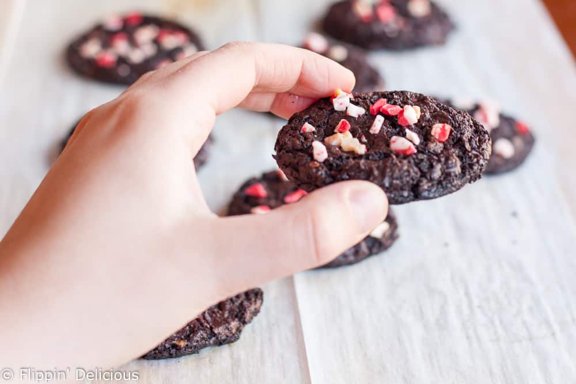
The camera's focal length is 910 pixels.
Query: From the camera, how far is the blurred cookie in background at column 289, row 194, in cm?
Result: Its depth is about 37.4 cm.
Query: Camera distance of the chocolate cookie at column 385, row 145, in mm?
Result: 279 mm.
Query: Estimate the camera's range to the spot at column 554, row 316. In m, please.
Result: 0.344 m, roughly.
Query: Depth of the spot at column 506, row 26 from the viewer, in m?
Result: Roughly 0.484 m.
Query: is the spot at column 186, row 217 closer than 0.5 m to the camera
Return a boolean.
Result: True
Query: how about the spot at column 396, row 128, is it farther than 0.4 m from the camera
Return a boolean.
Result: False
